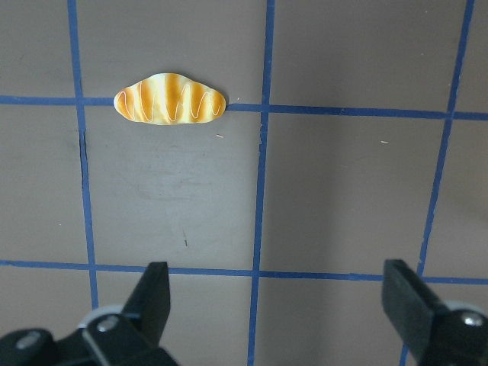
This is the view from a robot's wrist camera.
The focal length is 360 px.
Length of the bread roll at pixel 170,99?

Looks like 135 millimeters.

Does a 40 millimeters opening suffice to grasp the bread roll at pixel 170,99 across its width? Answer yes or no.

No

